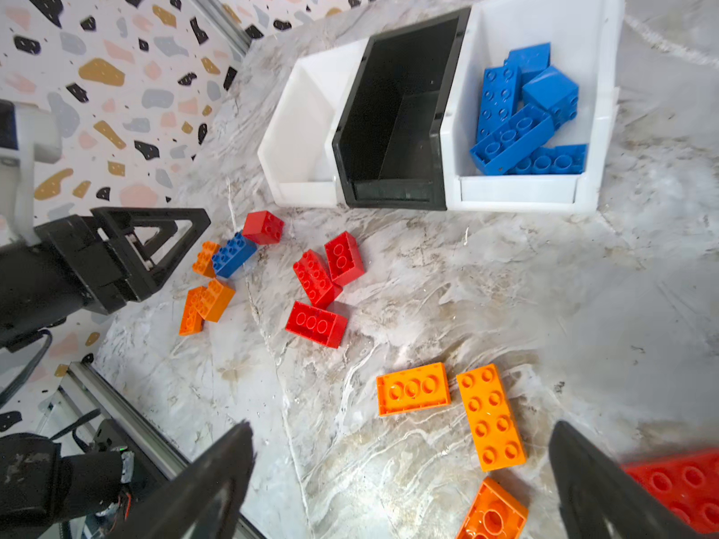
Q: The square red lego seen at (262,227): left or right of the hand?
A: From what I can see, left.
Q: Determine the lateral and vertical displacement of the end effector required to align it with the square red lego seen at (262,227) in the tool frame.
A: Go 18.0 cm left and 4.9 cm down.
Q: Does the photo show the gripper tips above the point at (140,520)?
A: Yes.
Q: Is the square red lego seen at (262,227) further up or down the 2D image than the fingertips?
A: The square red lego seen at (262,227) is further up in the 2D image.
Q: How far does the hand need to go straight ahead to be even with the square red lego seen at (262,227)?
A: Approximately 31.9 cm.
